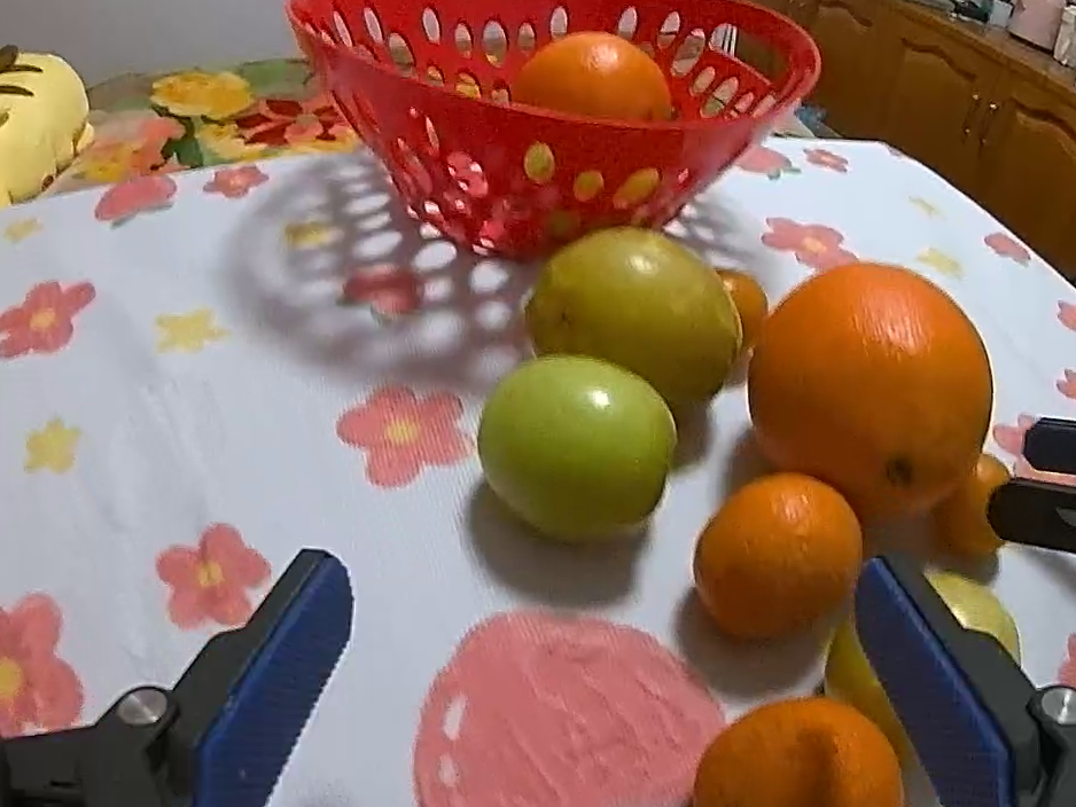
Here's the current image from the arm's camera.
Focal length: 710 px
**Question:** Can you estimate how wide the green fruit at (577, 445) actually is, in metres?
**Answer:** 0.052m

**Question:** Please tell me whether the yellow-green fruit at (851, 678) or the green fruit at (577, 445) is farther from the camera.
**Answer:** The green fruit

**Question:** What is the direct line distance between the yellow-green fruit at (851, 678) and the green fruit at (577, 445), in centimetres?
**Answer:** 8.8cm

